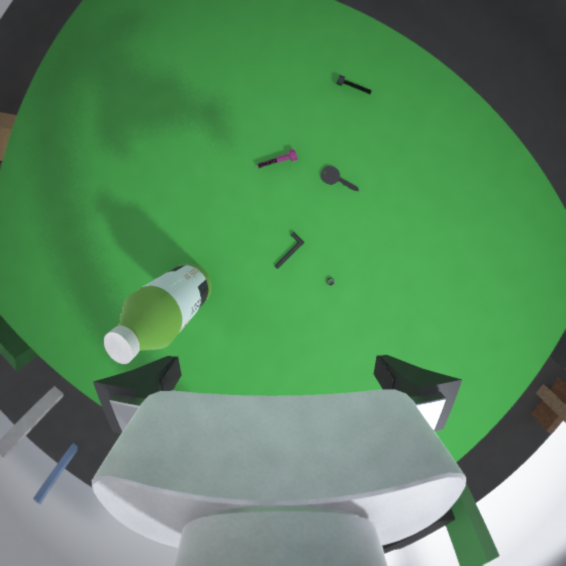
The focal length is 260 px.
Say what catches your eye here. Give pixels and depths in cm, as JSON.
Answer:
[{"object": "bottle", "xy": [158, 311], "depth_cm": 21.6}, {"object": "hex key", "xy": [291, 251], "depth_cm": 32.8}, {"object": "bolt", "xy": [280, 159], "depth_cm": 29.0}]

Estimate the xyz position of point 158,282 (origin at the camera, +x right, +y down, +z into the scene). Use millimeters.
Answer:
(-131, -1, 250)

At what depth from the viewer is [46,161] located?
0.292 m

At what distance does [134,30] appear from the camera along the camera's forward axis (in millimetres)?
228

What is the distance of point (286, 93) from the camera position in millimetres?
273

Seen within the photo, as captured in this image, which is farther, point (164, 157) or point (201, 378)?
point (201, 378)

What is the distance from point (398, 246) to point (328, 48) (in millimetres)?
300

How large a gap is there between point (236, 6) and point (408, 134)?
1.082 feet

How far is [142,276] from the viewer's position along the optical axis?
13.75 inches

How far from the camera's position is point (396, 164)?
0.295m

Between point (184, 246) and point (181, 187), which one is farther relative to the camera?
point (184, 246)

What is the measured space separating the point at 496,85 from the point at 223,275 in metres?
1.834

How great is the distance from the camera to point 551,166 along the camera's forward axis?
3.016 ft

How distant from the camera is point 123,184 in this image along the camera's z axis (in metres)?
0.310

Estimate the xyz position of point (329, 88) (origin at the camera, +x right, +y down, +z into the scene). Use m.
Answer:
(0.062, -0.255, 0.268)

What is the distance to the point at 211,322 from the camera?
0.367 m

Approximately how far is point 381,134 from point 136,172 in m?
0.341
